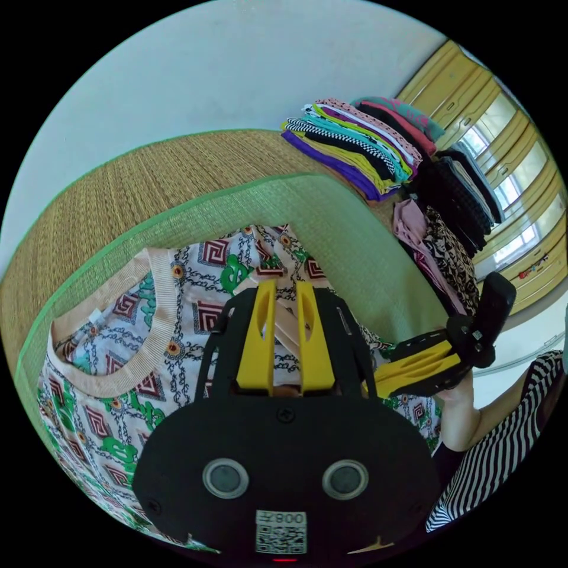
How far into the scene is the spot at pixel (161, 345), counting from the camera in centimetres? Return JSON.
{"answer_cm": 15.6}
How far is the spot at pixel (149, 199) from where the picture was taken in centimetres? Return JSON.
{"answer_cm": 20.4}
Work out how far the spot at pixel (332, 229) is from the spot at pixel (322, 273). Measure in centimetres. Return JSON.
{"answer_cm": 13.3}
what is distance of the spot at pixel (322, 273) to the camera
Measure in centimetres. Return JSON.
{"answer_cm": 26.2}
